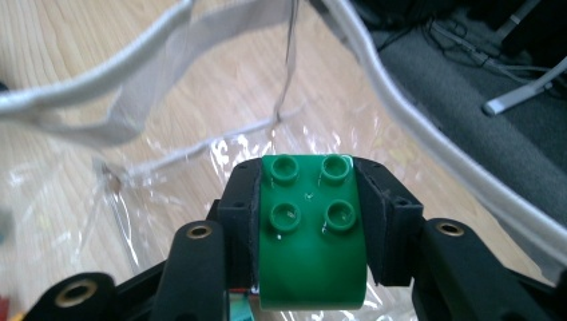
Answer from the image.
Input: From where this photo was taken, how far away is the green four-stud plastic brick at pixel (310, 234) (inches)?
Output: 3.4 inches
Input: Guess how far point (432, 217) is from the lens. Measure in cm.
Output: 32.7 centimeters
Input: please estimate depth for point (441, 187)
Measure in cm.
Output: 34.8 centimeters
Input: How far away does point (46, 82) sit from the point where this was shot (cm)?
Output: 32.1 centimeters
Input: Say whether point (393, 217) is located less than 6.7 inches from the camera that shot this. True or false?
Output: true
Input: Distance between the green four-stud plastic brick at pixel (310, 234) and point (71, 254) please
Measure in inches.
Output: 10.0 inches
